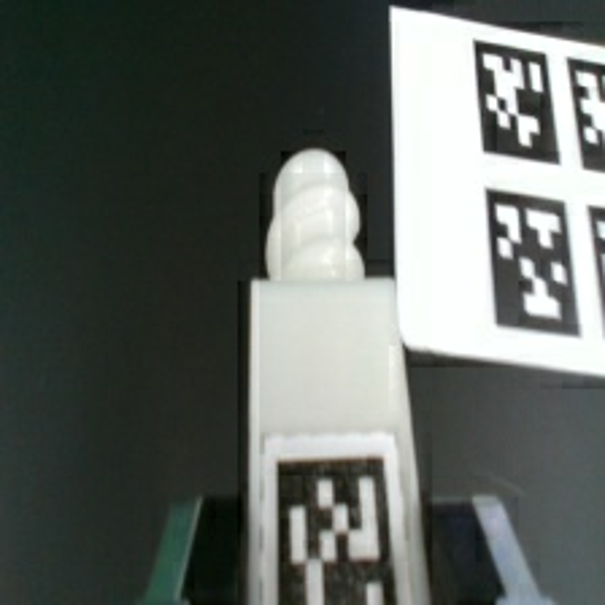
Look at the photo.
<question>what is distance of the spot at pixel (411, 212) to the camera
No need to be exact. Answer in a sentence.</question>
<answer>That's 9 inches.</answer>
<question>What's the z-distance of the spot at pixel (214, 39) from the camera? No need to be exact. Answer in a sentence.</question>
<answer>The camera is 10 inches from the spot at pixel (214, 39).</answer>
<question>The spot at pixel (241, 47) is further than the spot at pixel (101, 425) by how much? No need to be exact. Tell me briefly.</question>
<answer>By about 2 inches.</answer>
